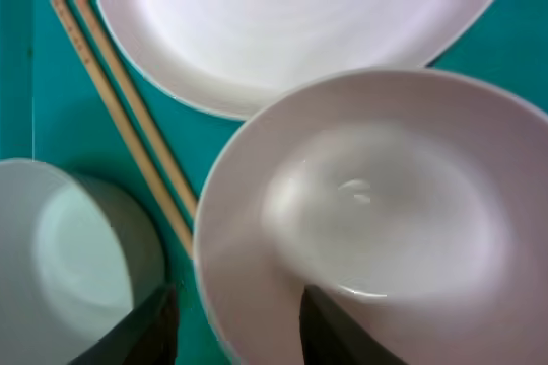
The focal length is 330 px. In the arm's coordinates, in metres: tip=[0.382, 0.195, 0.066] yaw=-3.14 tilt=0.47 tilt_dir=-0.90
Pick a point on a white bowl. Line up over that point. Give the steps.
White bowl: at (362, 214)
Spot straight below the gripper: (271, 255)
Offset right in the picture ≈ 0.037 m
Offset up in the picture ≈ 0.018 m
Picture right, in the arm's axes = (cos(yaw), sin(yaw)) = (cos(-3.14), sin(-3.14)) = (-1.000, -0.002)
Picture up, in the arm's axes = (-sin(yaw), cos(yaw)) = (0.002, -1.000)
Move = offset right · picture right + offset up · picture up = 0.037 · (-1.000, -0.002) + 0.018 · (0.002, -1.000) = (-0.037, -0.018) m
Goal = tip + move = (0.382, 0.195) + (-0.037, -0.018) = (0.345, 0.177) m
Length of the move = √((-0.037)² + (-0.018)²) = 0.041 m
Lined up already (within 0.02 m)? 0.041 ≥ 0.02, so no
